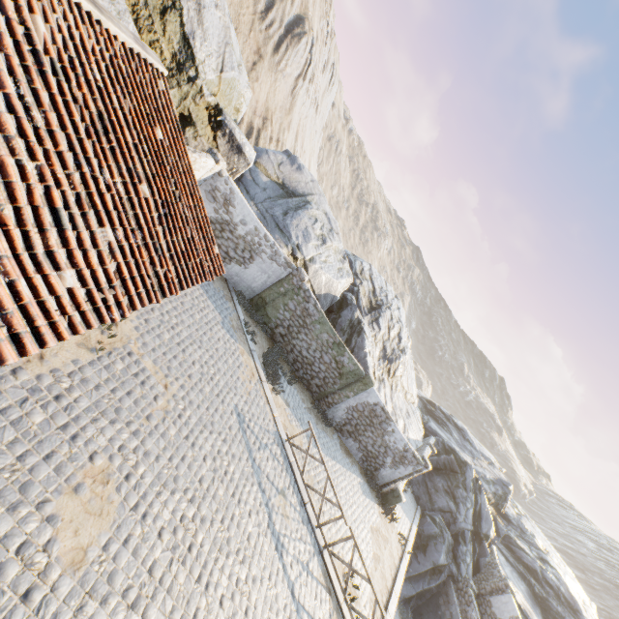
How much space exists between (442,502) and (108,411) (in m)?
24.4

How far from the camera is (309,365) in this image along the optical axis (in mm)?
15781

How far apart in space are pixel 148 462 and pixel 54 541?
6.49 ft

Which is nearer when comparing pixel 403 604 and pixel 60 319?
pixel 60 319

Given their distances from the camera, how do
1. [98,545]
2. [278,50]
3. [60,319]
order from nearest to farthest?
[60,319] → [98,545] → [278,50]

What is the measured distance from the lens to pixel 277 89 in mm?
32594

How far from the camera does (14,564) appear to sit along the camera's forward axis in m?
4.17

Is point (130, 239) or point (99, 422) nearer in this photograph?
point (130, 239)

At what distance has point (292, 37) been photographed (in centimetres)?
3275

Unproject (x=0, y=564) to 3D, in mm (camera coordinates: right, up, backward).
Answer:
(-4056, -3345, -4062)

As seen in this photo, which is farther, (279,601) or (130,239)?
(279,601)

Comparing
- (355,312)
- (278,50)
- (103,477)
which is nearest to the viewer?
(103,477)

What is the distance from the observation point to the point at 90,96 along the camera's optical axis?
4.17 m

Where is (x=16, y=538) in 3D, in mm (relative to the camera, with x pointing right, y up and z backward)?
(-4080, -3190, -4316)

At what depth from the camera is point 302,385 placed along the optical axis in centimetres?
1597

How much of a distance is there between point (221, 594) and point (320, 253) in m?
14.2

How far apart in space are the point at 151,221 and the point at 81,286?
191 centimetres

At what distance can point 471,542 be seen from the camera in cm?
2206

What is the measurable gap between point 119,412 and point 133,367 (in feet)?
4.09

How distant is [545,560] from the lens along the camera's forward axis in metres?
27.5

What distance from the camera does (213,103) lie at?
39.9 feet

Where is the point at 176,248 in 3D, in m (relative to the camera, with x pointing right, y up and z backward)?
(-2.33, 1.07, -5.41)

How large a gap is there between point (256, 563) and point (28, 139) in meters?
9.28
